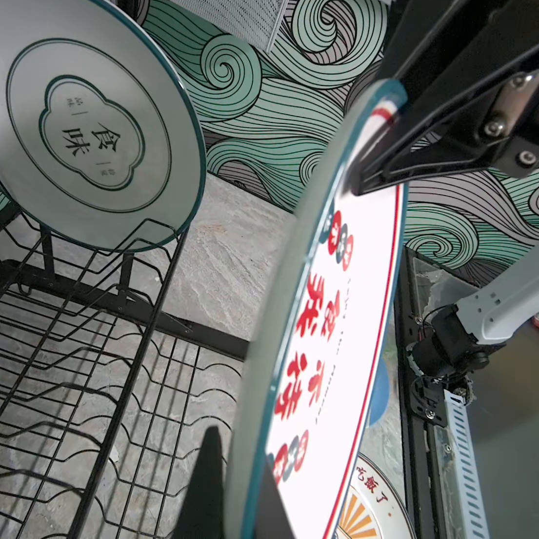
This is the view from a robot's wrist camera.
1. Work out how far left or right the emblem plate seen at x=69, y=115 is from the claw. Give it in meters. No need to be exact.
Left by 0.12 m
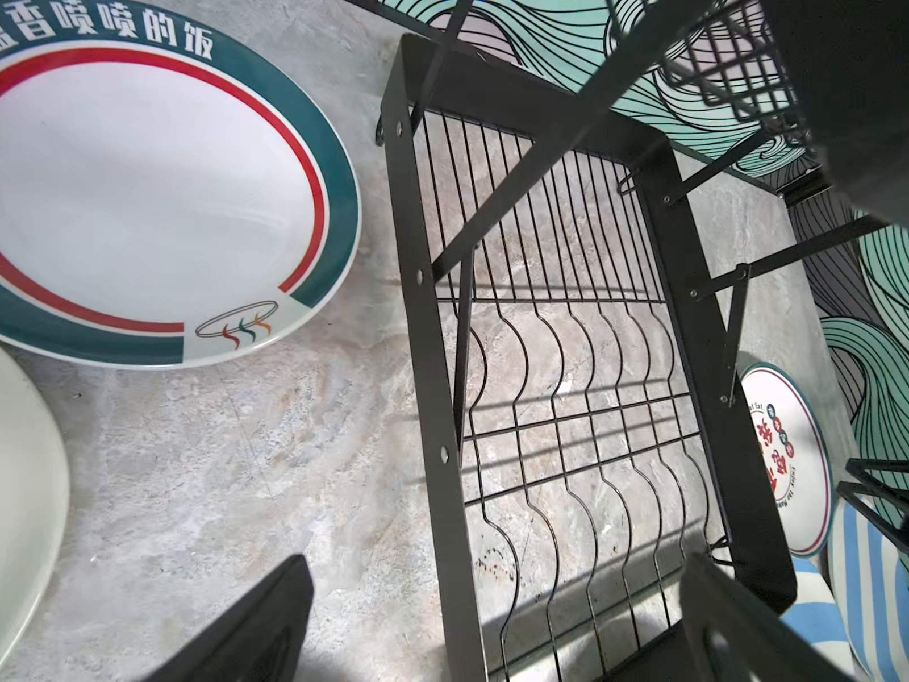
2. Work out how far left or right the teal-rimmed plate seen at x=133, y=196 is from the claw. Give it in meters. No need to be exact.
Left by 0.20 m
